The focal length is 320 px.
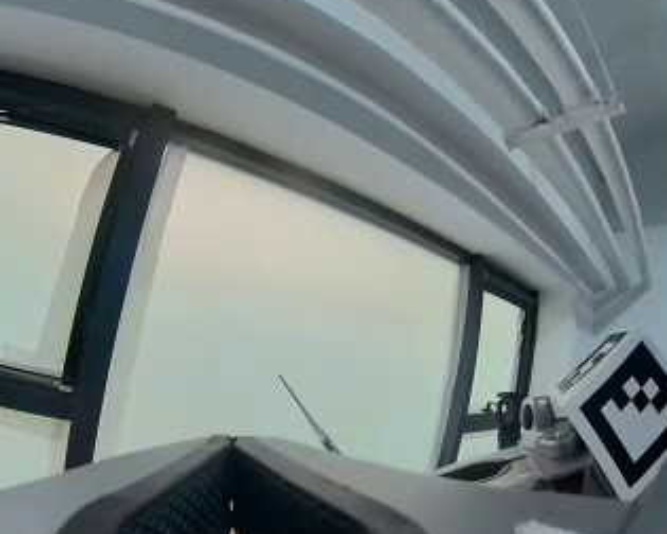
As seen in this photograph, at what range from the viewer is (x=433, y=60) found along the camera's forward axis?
86.1 centimetres

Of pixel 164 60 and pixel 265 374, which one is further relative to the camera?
pixel 265 374

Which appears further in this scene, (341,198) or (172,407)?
(341,198)

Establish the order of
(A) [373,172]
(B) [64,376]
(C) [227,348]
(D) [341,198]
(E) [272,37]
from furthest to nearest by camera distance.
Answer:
(D) [341,198], (A) [373,172], (C) [227,348], (E) [272,37], (B) [64,376]

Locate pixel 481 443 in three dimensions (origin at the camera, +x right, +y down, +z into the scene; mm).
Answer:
(973, 1052, 1871)

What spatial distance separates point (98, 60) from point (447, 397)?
1992 millimetres

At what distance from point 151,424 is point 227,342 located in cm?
35.5

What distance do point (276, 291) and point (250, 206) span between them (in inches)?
11.93

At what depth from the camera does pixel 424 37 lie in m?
0.783

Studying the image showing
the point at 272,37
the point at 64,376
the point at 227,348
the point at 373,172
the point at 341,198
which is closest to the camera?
the point at 64,376

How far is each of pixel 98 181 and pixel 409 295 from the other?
1.324 m

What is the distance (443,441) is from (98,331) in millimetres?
1685

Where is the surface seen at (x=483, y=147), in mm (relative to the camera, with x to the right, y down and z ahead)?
(609, -464, 1267)

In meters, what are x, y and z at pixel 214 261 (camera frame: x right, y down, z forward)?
(-0.366, -0.020, 0.951)

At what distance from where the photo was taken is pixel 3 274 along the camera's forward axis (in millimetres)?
549

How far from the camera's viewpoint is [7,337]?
21.40 inches

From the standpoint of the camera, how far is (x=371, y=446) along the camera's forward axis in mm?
1321

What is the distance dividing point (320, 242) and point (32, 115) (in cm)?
104.1

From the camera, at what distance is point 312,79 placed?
863 millimetres

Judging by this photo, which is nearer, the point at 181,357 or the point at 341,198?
the point at 181,357

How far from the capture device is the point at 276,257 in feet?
3.582

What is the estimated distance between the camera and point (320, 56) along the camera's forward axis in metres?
0.884

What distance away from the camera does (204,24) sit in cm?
67.5
